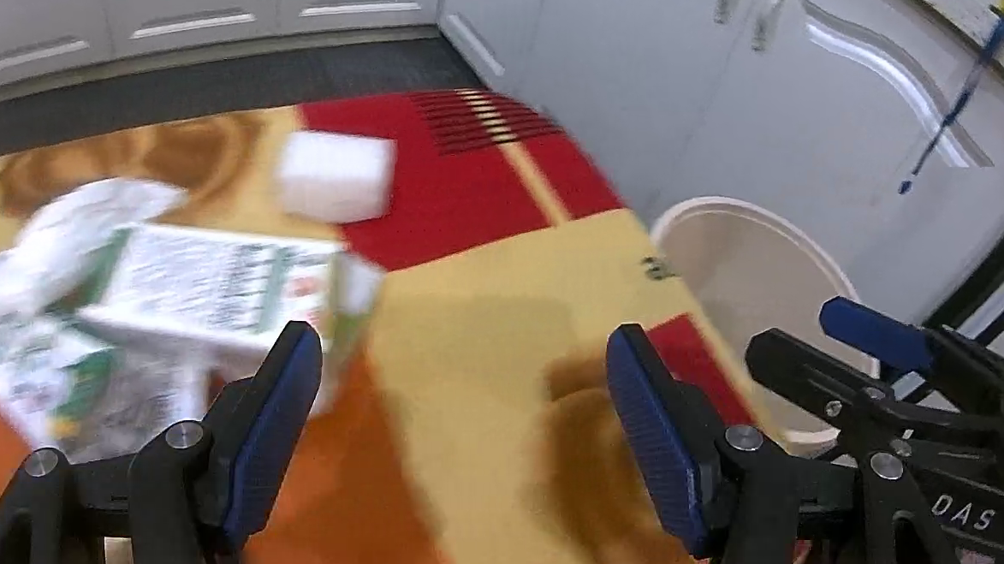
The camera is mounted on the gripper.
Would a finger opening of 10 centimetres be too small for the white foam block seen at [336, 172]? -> No
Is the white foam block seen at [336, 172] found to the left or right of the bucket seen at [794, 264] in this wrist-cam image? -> Left
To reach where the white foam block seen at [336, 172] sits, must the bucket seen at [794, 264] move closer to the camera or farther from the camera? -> Closer
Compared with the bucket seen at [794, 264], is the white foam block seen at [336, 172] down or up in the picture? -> Up
